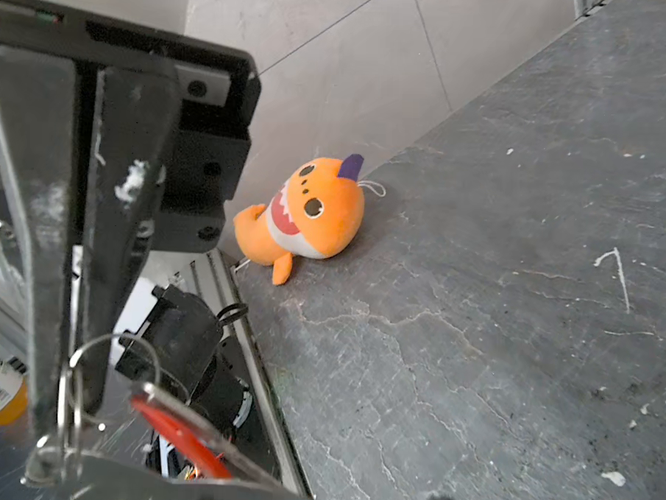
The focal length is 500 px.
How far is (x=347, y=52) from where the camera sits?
0.732 m

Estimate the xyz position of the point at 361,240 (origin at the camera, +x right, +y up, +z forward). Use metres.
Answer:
(0.034, 0.012, 0.625)

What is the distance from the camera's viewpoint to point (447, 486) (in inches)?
14.69

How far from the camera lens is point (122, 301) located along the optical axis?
0.374ft

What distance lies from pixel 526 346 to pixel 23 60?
40.5cm

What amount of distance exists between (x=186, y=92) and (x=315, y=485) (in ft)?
1.162

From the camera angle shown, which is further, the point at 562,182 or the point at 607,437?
the point at 562,182

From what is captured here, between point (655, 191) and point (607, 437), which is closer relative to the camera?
point (607, 437)

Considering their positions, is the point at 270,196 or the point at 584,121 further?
the point at 270,196

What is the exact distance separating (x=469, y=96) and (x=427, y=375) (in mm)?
546

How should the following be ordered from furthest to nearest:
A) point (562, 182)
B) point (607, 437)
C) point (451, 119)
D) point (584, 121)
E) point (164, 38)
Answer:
1. point (451, 119)
2. point (584, 121)
3. point (562, 182)
4. point (607, 437)
5. point (164, 38)

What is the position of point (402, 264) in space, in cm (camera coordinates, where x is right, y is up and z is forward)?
(7.6, -1.5, 55.9)

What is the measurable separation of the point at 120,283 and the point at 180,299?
33.5 centimetres

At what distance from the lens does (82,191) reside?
0.117m

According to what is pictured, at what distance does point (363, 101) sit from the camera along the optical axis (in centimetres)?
77.2

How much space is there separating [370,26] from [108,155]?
68.4 cm

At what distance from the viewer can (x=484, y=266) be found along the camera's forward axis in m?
0.503

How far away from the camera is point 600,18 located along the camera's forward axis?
73.7cm

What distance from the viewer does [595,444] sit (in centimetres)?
34.8

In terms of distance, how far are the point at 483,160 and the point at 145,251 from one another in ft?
1.836

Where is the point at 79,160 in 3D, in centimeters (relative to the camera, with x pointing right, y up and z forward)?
(-6.2, 2.0, 11.9)

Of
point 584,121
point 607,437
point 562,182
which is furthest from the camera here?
point 584,121

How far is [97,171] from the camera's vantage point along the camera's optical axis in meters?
0.115
